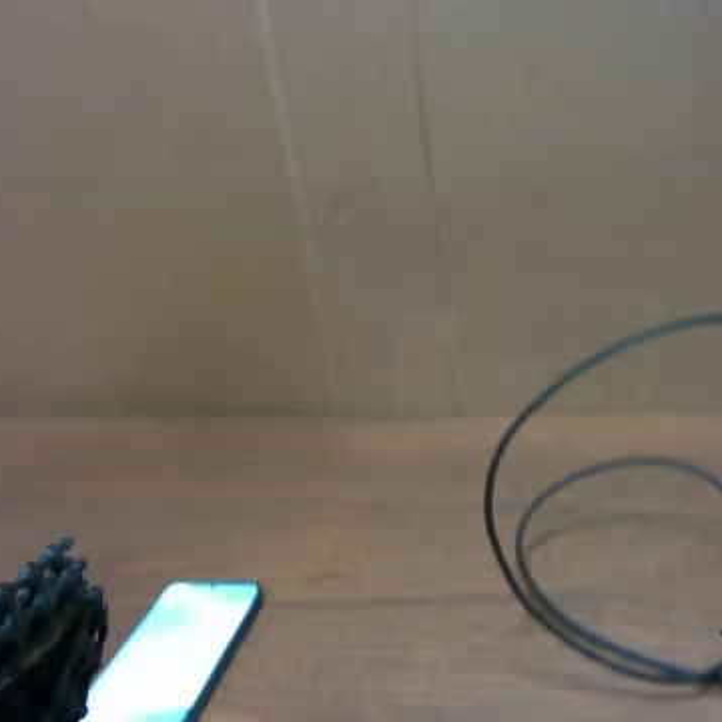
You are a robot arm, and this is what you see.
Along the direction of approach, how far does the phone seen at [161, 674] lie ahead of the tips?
20.0 centimeters

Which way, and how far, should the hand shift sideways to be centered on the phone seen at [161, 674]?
16.2 centimeters left

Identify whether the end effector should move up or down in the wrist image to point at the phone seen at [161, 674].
Down

